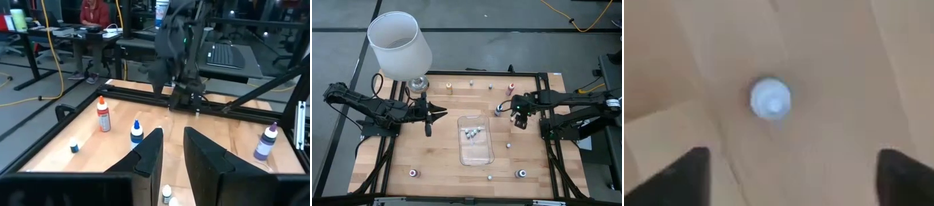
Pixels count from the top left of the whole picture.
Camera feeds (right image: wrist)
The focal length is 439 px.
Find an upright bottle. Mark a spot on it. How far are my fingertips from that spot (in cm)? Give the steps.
Where the fingertips would meet: at (799, 178), depth ~ 10.9 cm
Upright bottle: at (770, 100), depth ~ 20.2 cm
Forward = object depth - fingertip depth = 20.2 - 10.9 = 9.3 cm
Right of the fingertips ~ -0.4 cm
Down from the fingertips ~ -2.0 cm
Distance = sqrt(forward**2 + right**2 + down**2) = sqrt(9.3**2 + (-0.4)**2 + (-2.0)**2) = 9.5 cm
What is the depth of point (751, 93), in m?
0.209
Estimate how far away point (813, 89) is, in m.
0.214
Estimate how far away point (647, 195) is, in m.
0.078
